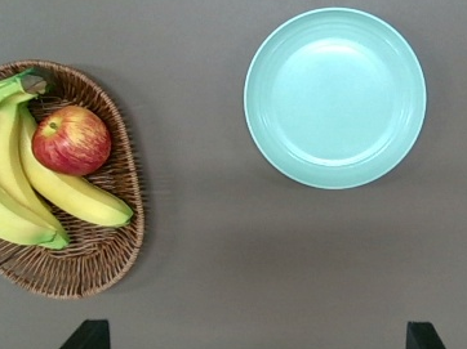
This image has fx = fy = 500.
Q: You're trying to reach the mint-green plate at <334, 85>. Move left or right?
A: right
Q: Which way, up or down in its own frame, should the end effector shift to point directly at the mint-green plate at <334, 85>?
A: up
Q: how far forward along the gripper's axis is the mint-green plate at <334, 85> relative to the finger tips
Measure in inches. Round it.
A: approx. 16 in
